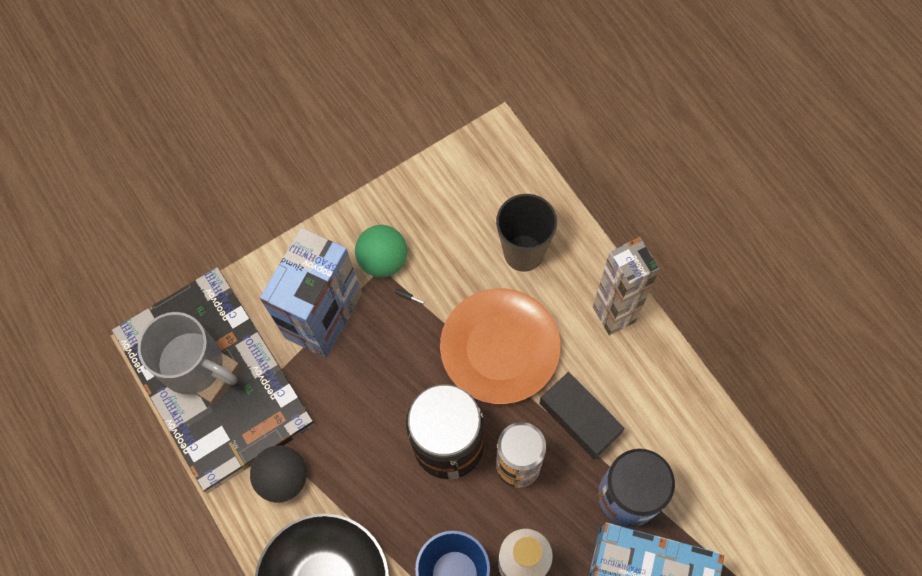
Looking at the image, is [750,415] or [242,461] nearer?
[242,461]

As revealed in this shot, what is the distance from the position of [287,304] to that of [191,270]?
0.943 metres

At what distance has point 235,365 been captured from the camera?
127.5 centimetres

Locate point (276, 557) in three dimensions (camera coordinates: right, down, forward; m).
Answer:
(-0.216, 0.315, 1.232)

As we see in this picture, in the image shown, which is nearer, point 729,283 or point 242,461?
point 242,461

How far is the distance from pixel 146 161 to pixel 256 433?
104.6cm

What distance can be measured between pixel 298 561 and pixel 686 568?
0.446 metres

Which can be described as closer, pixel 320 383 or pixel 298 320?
pixel 298 320

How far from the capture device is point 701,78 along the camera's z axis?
7.133ft

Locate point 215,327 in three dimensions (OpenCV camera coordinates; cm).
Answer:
(-30.6, 5.0, 131.8)

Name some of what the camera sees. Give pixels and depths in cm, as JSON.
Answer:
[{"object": "ball", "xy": [381, 250], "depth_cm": 130.3}]

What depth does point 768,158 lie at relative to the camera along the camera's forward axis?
6.928 ft

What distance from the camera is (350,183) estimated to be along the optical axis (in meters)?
2.114

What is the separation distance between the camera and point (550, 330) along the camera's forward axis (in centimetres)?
131.6

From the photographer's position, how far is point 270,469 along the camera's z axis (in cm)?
121.4

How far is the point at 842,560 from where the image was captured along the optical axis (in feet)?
4.043

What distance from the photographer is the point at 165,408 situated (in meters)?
1.286

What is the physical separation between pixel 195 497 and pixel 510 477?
0.907 meters
